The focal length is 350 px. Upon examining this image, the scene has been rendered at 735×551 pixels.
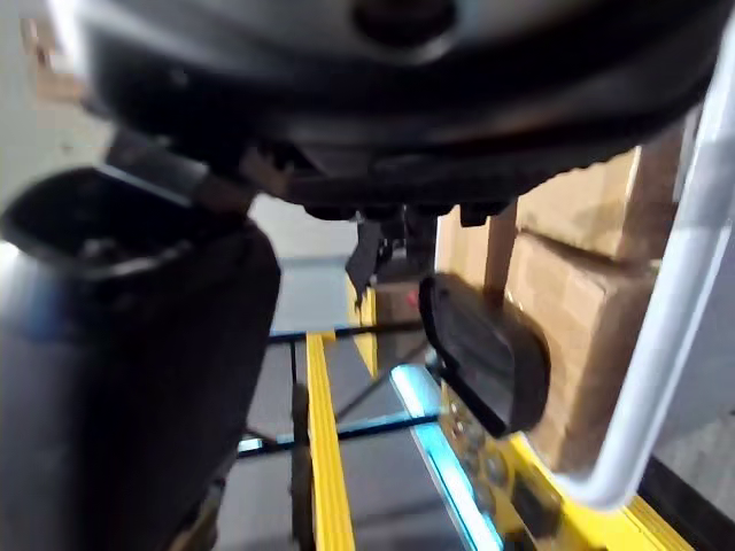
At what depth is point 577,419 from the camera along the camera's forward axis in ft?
1.017

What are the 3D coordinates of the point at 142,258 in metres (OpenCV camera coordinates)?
(-0.034, -0.003, 0.050)

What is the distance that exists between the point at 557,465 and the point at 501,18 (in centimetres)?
38.5

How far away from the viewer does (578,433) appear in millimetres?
313

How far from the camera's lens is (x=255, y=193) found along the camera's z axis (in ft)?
0.227

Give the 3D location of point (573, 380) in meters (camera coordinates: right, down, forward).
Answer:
(0.171, 0.085, 0.304)

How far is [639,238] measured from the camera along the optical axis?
24.4cm

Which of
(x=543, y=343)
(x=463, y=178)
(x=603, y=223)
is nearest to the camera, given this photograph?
(x=463, y=178)

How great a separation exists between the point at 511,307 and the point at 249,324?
0.349 metres

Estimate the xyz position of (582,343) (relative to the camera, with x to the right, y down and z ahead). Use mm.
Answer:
(172, 51, 291)

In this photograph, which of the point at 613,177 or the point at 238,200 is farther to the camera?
the point at 613,177

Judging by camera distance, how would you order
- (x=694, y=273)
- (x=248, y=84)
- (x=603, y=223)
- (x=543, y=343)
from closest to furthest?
(x=248, y=84)
(x=694, y=273)
(x=603, y=223)
(x=543, y=343)

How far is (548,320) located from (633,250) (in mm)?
100

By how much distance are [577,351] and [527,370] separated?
4.7 cm

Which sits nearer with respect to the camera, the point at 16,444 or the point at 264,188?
the point at 16,444

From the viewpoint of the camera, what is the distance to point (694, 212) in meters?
0.207

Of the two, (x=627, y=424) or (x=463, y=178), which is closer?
(x=463, y=178)

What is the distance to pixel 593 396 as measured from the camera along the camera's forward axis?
29.6 cm

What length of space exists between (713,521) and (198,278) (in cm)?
103.8

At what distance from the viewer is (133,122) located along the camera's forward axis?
5.2 cm

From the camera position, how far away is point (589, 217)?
273 millimetres

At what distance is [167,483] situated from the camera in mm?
66

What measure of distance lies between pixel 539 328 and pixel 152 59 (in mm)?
355
